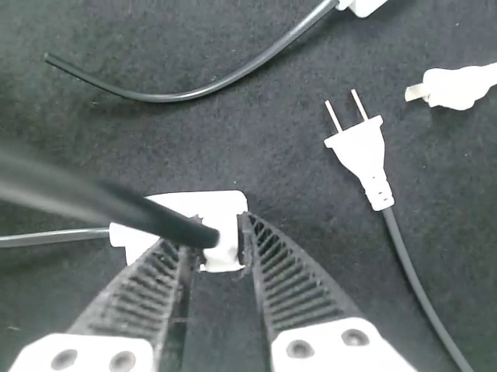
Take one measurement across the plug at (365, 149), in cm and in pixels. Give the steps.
True span ≈ 2.1 cm
Edges: (336, 154), (384, 147)
Span in pixels = √((384 - 336)² + (154 - 147)²) = 49 px
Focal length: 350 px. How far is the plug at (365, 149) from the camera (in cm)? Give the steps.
Depth = focal length · true span / span in pixels = 350 · 2.1 / 49 = 15.0 cm
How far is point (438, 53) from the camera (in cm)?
16.1
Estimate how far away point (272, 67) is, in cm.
16.0
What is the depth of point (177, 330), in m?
0.09
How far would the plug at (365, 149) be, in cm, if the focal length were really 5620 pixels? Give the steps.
Depth = focal length · true span / span in pixels = 5620 · 2.1 / 49 = 240.9 cm
